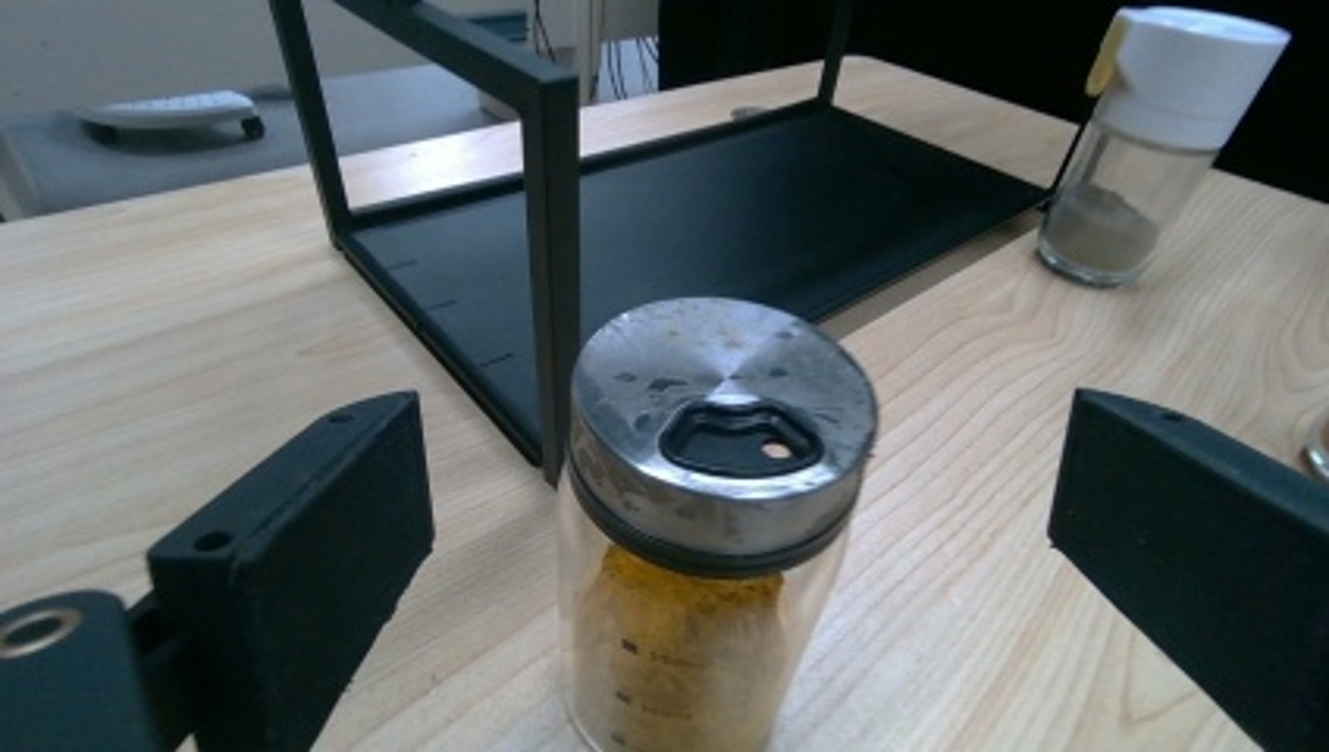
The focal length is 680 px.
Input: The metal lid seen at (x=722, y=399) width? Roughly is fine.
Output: 5 cm
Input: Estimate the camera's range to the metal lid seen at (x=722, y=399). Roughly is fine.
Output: Roughly 12 cm.
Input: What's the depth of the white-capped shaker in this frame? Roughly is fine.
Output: Somewhere near 29 cm.
